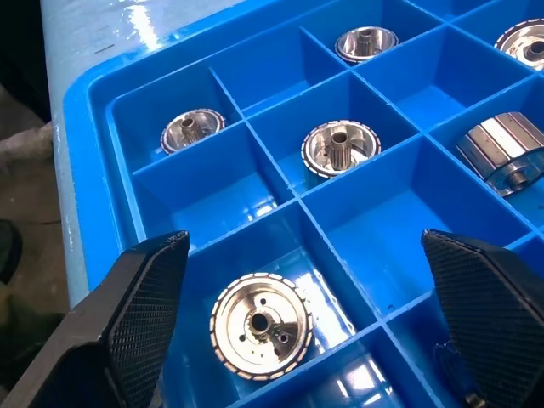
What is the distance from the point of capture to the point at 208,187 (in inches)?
6.88

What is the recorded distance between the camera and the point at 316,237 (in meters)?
0.125

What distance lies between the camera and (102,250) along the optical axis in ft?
0.372

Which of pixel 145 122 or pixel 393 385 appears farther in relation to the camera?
pixel 145 122

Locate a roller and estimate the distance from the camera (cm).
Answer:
(261, 325), 12.1 cm

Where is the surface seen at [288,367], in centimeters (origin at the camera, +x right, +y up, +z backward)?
(0.7, -5.5, -11.3)

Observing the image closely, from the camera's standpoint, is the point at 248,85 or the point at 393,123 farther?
the point at 248,85

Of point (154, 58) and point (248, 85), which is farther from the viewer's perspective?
point (248, 85)

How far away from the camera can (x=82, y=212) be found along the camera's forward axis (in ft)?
0.403

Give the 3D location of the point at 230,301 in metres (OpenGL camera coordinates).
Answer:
(-0.014, -0.036, -0.126)

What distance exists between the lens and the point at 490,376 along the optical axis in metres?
0.070

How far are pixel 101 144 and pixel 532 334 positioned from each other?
0.155 meters

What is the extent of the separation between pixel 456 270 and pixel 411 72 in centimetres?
13.2

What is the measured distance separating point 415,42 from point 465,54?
25 millimetres

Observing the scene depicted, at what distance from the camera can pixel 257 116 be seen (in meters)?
0.158

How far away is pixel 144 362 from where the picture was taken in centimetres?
6.9

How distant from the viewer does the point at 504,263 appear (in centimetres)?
7.2

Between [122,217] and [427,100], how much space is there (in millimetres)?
168
